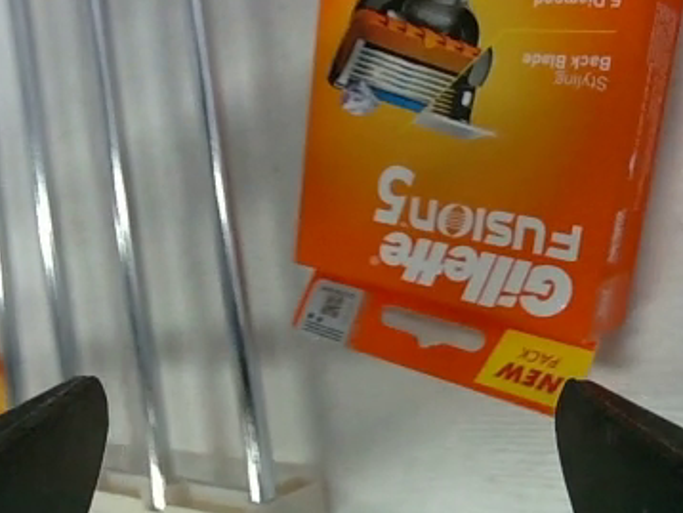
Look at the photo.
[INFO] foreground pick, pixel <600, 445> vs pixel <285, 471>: pixel <600, 445>
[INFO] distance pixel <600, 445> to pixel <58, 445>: 9.0 centimeters
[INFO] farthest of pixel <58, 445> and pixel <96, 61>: pixel <96, 61>
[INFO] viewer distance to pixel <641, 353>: 20.2 centimeters
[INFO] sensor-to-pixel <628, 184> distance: 18.3 centimeters
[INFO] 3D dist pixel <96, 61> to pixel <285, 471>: 20.1 centimeters
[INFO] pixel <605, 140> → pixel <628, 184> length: 1.3 centimeters
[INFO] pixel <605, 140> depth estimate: 18.0 centimeters
